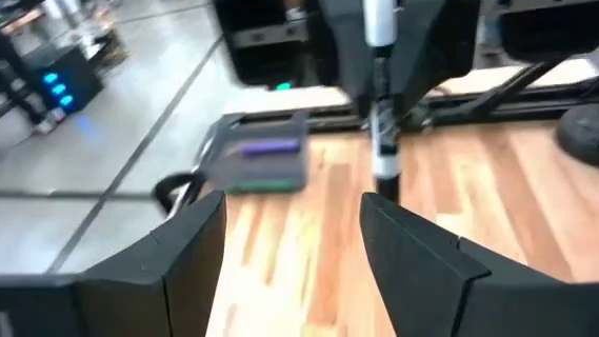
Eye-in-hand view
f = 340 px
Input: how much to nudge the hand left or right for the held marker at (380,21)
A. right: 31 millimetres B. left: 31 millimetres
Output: A.
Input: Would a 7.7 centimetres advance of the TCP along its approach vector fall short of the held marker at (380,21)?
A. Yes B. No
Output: B.
